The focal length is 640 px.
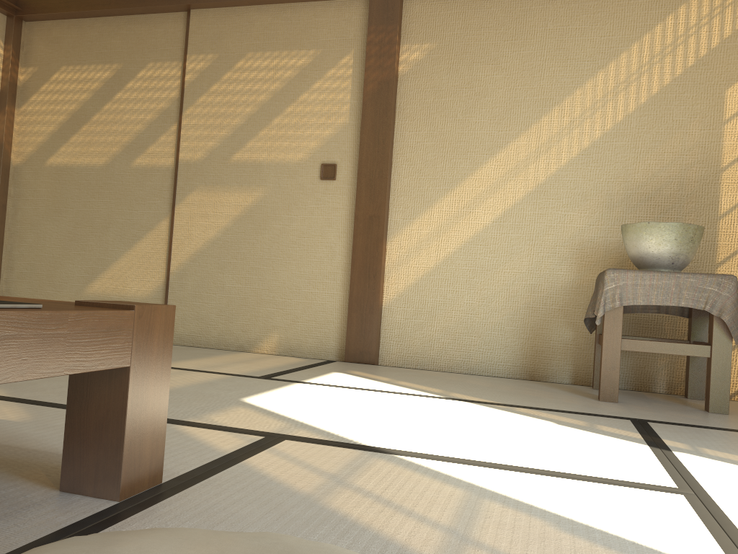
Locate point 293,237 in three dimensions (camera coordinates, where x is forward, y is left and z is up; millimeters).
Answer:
(3988, 470, 245)

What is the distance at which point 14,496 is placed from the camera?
44.2 inches

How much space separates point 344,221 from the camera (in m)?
3.90

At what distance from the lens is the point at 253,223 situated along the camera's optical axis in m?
4.07

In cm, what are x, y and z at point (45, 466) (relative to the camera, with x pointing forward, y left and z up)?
(131, 66, -39)

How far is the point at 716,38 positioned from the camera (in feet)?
11.1

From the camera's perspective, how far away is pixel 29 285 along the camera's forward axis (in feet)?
14.9

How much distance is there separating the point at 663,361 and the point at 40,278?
407 centimetres

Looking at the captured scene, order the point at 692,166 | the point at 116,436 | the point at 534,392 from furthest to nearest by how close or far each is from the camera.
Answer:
the point at 692,166 → the point at 534,392 → the point at 116,436

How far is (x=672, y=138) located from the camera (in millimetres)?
3413

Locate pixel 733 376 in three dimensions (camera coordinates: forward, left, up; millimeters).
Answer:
(3279, -1869, -512)

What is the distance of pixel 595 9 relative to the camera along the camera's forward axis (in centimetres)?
355

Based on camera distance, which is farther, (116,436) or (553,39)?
(553,39)

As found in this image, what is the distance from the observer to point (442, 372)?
3.55 m

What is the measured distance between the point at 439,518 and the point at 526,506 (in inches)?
8.3

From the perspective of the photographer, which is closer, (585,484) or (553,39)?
(585,484)

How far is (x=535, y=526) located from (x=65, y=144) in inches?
173

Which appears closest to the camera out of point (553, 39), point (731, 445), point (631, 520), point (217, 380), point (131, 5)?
point (631, 520)

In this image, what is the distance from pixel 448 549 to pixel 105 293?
12.7 ft

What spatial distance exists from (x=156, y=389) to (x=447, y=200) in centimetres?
274

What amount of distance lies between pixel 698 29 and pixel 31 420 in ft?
11.7

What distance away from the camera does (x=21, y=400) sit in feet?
6.46

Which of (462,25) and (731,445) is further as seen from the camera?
(462,25)
